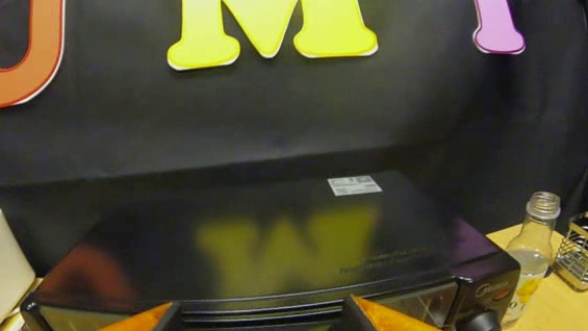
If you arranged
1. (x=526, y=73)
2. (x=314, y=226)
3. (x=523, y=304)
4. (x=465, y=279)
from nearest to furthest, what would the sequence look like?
(x=465, y=279), (x=314, y=226), (x=523, y=304), (x=526, y=73)

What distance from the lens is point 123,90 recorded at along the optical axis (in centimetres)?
44.7

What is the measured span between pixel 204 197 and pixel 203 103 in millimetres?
226

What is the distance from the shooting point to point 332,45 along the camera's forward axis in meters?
0.498

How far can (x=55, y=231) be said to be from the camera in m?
0.450

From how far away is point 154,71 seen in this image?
1.488 feet

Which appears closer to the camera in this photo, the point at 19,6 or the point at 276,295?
the point at 276,295

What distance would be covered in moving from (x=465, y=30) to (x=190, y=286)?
0.633 m

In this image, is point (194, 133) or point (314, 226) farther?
point (194, 133)

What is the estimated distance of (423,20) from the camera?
0.519m

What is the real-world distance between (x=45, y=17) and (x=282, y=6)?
1.320 ft

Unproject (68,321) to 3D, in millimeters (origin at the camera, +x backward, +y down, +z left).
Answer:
(-144, 108, 133)

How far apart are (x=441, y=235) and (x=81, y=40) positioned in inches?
21.96

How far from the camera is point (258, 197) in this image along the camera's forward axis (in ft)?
0.989

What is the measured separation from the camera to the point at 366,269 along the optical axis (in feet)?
0.604

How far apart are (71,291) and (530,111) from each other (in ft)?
2.692

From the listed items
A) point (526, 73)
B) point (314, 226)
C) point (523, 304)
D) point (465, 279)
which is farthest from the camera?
point (526, 73)

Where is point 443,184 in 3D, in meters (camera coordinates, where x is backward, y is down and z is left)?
(-0.581, 0.041, -0.283)

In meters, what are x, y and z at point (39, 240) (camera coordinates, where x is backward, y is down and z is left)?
(-0.442, 0.153, 0.442)

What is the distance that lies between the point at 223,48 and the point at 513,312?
0.559 meters

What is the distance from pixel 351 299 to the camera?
0.142 metres

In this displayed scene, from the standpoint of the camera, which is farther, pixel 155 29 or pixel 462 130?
pixel 462 130

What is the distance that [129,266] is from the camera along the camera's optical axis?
19.1 centimetres
